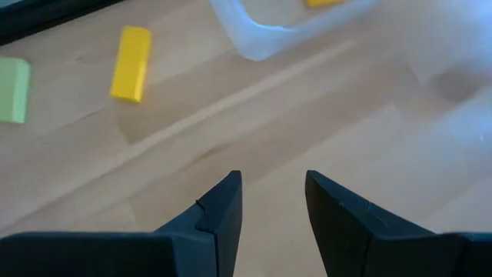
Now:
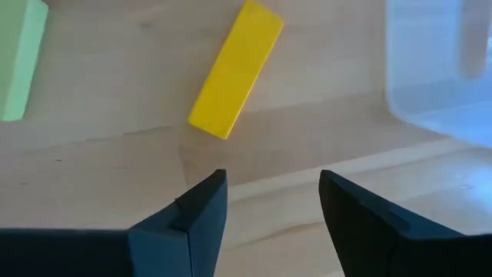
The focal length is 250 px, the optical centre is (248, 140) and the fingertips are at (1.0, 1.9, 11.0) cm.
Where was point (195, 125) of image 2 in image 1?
[116, 95]
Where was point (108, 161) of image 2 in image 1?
[73, 136]
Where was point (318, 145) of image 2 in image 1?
[205, 91]
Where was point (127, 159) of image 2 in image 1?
[84, 132]
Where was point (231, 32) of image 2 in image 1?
[119, 44]
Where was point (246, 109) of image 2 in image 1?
[150, 83]
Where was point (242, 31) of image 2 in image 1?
[125, 41]
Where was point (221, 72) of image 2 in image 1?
[121, 64]
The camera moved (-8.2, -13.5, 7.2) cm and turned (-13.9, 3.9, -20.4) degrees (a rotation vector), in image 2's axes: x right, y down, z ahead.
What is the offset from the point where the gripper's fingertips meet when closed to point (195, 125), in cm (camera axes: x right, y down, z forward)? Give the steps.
In image 1: (116, 95)
Lens distortion: small
Without the rotation = (116, 95) rotated by (13.9, -3.9, 20.4) degrees = (118, -29)
Shift in y = -29 - 125 = -154 px
Pixels from centre = -29 - 140 = -169 px
Depth = (focal length * move down - pixels from centre * move ahead) / shift = (250 * (-13.5) - (-169) * 7.2) / (-154) = (-3375 - (-1216.8)) / (-154) = -2158.2 / (-154) = 14.0 cm
Right of the camera = (x - centre x) * depth / focal length = (195 - 248) * 14.0 / 250 = -3.0 cm
Down from the camera = (y - centre y) * depth / focal length = (125 - 140) * 14.0 / 250 = -0.8 cm
Offset = (right, down, depth) - fingertips = (-3.0, -0.8, 14.0) - (1.0, 1.9, 11.0) = (-4.0, -2.7, 3.0) cm
Between the fingers? no
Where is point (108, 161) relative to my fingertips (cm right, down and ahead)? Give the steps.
In image 1: (73, 136)
Lens distortion: small
Without the rotation = (73, 136) rotated by (13.9, -3.9, 20.4) degrees = (59, 0)
Shift in y = 0 - 161 = -161 px
Pixels from centre = 0 - 140 = -140 px
Depth = (focal length * move down - pixels from centre * move ahead) / shift = (250 * (-13.5) - (-140) * 7.2) / (-161) = (-3375 - (-1008)) / (-161) = -2367 / (-161) = 14.7 cm
Right of the camera = (x - centre x) * depth / focal length = (108 - 248) * 14.7 / 250 = -8.2 cm
Down from the camera = (y - centre y) * depth / focal length = (161 - 140) * 14.7 / 250 = 1.2 cm
Offset = (right, down, depth) - fingertips = (-8.2, 1.2, 14.7) - (1.0, 1.9, 11.0) = (-9.2, -0.7, 3.7) cm
Between the fingers? no
